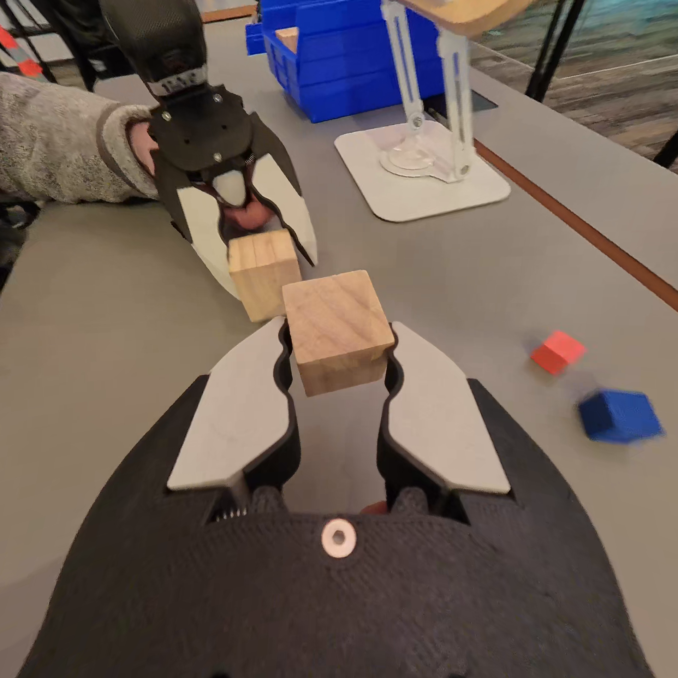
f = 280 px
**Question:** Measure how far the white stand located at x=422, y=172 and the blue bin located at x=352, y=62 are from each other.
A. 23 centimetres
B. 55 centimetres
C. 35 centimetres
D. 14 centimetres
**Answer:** A.

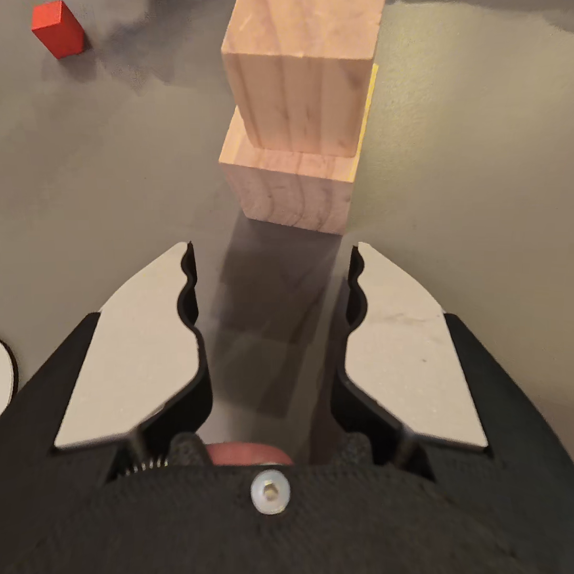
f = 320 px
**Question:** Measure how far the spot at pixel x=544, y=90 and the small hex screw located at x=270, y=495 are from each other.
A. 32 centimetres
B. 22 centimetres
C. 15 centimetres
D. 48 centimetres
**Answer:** B.

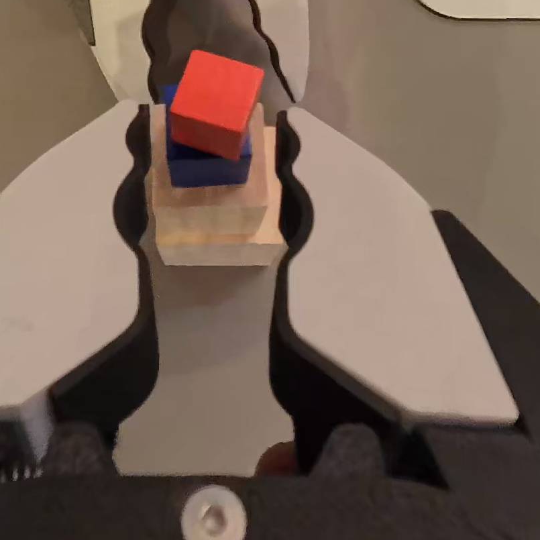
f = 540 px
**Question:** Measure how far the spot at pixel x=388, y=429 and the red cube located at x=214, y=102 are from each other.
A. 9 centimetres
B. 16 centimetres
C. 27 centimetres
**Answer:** A.

